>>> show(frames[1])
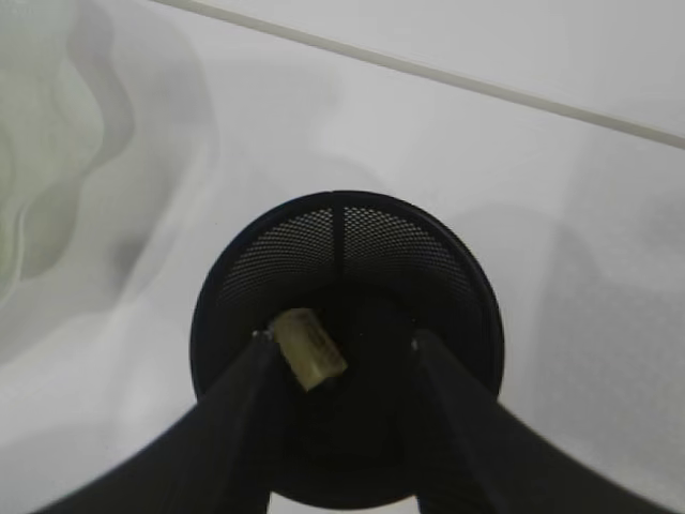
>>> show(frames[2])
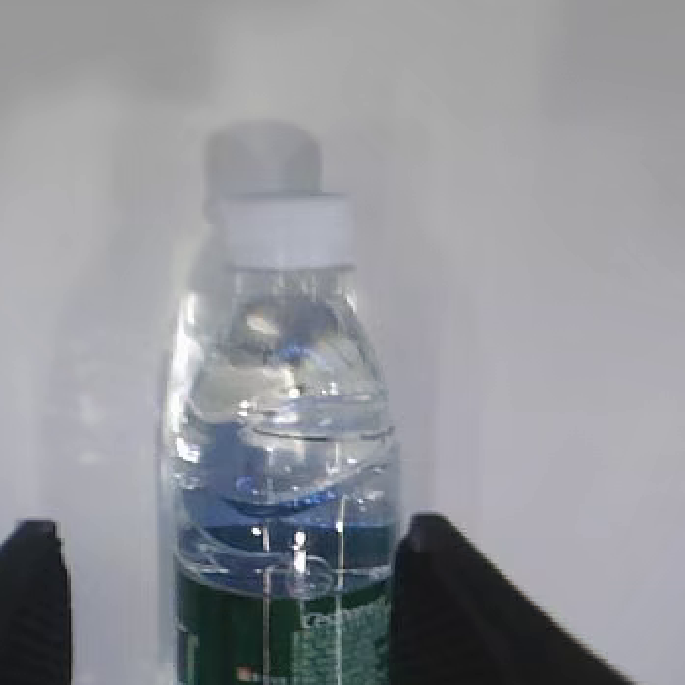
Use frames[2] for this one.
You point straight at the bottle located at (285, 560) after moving 1 inch right and 3 inches down.
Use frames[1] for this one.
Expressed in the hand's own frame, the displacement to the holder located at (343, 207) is 0 inches right, 1 inch up and 2 inches forward.
